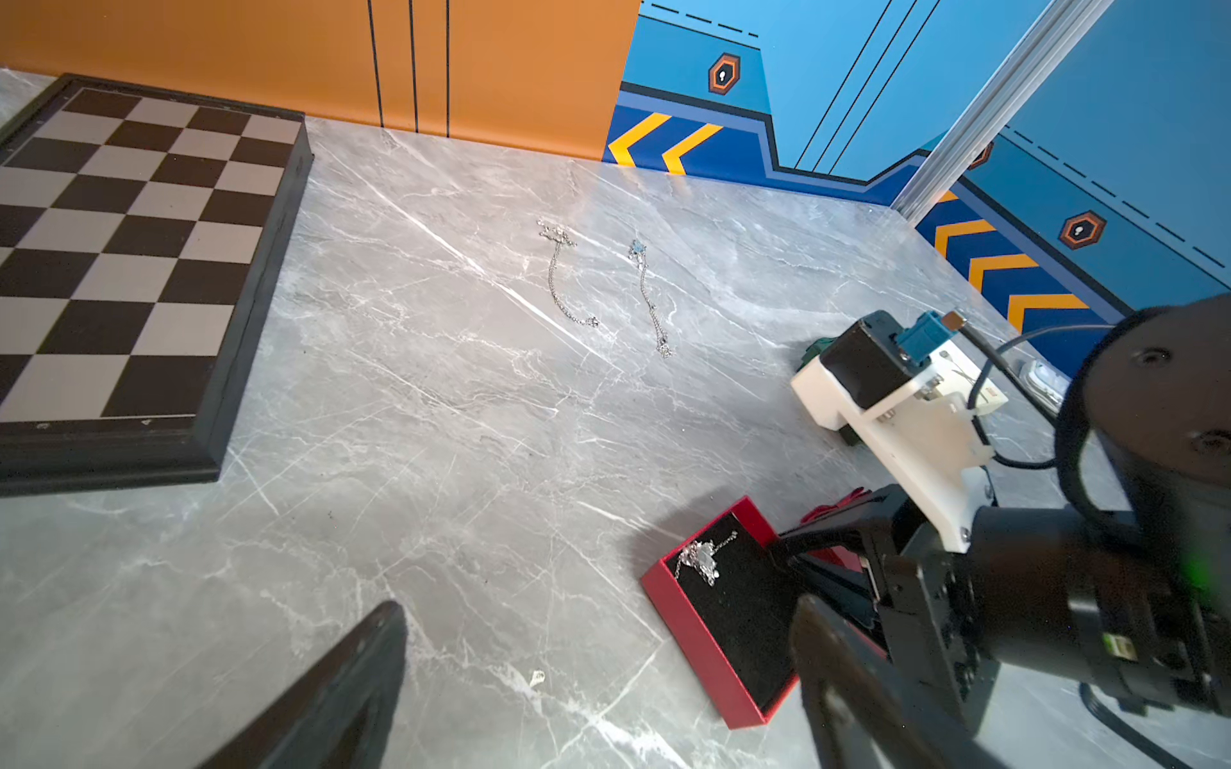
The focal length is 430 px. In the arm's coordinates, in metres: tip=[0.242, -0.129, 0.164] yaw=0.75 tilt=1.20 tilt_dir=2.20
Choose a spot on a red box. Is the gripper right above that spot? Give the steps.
Red box: pixel (724, 687)
Going straight down, the gripper lands at: (510, 705)
Error right in the image ≈ 0.105 m
Error up in the image ≈ 0.007 m
Image right, in the arm's axes = (cos(yaw), sin(yaw)) = (cos(0.75), sin(0.75)) = (0.732, 0.682)
Image up, in the arm's axes = (-sin(yaw), cos(yaw)) = (-0.682, 0.732)
Move = error right · image right + error up · image up = 0.105 · (0.732, 0.682) + 0.007 · (-0.682, 0.732) = (0.072, 0.077) m
New position = tip + move = (0.242, -0.129) + (0.072, 0.077) = (0.314, -0.052) m
Length of the move = √(0.072² + 0.077²) = 0.105 m
Lined up (within 0.02 m)? 0.105 ≥ 0.02, so no
